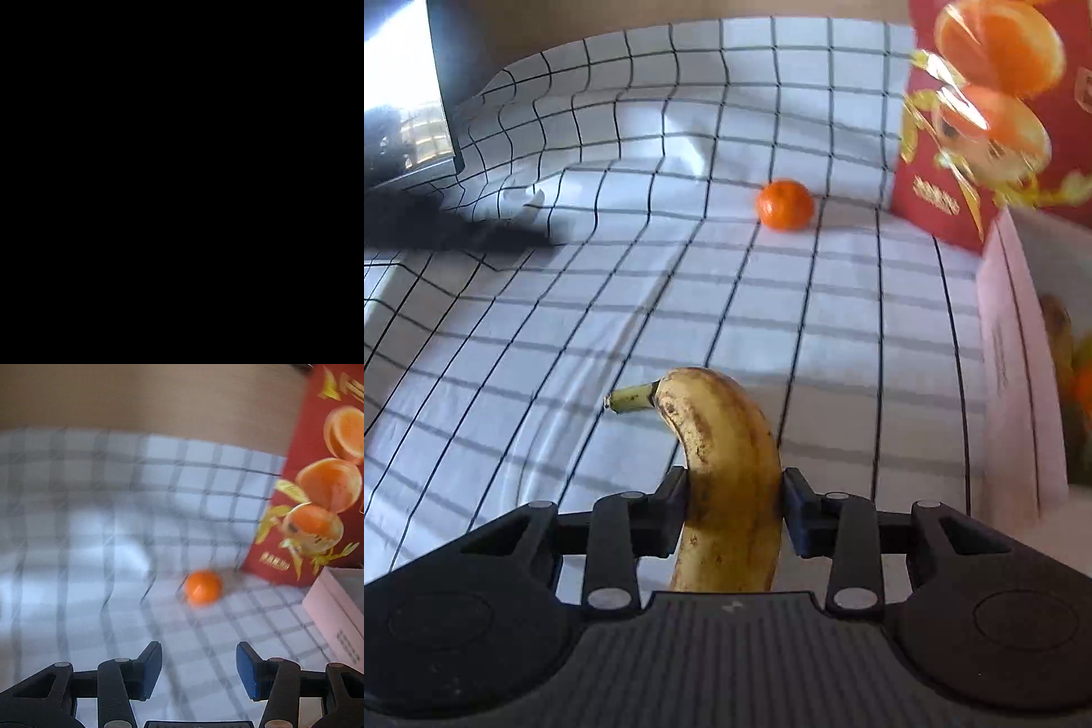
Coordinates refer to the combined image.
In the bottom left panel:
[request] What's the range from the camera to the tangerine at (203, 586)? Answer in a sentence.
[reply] The depth is 29.8 cm.
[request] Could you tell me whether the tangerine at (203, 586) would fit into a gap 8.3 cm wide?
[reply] yes
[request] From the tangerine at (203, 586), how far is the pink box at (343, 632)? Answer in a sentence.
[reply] They're about 18.1 cm apart.
